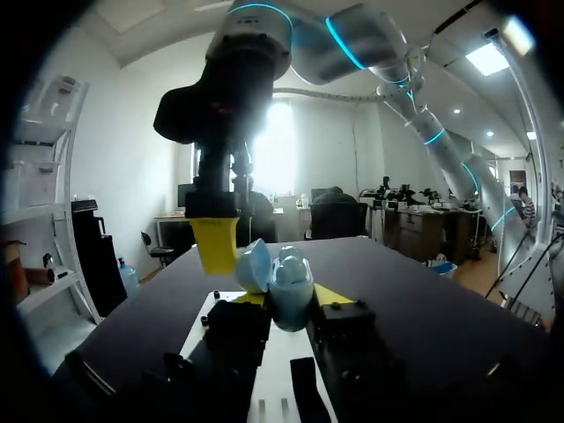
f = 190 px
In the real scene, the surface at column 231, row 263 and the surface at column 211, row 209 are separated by 33 mm, point to point.
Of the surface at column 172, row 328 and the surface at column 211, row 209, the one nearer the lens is the surface at column 211, row 209.
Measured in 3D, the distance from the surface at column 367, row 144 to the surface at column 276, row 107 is 1629 mm.
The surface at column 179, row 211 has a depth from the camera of 2519 mm.
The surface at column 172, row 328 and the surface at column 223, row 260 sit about 213 mm from each other.
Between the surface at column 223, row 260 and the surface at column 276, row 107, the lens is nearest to the surface at column 223, row 260.
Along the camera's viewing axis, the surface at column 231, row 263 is 101 mm out.
